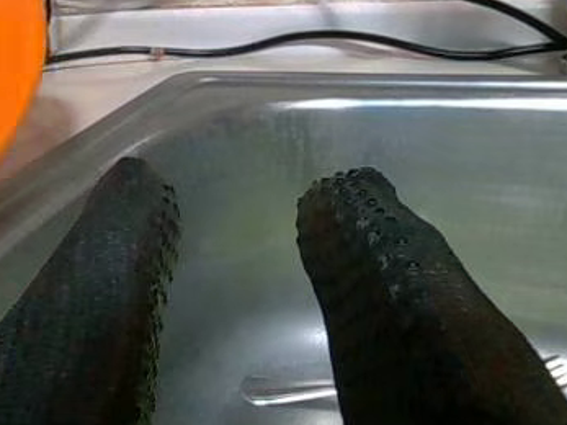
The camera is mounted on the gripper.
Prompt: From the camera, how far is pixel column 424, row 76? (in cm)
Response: 40 cm

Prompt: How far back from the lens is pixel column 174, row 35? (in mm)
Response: 506 mm

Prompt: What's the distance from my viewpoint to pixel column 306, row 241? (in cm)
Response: 11 cm

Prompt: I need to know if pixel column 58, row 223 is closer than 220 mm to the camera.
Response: No

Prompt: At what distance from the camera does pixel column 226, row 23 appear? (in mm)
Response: 497 mm

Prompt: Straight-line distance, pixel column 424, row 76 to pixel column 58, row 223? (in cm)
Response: 24 cm

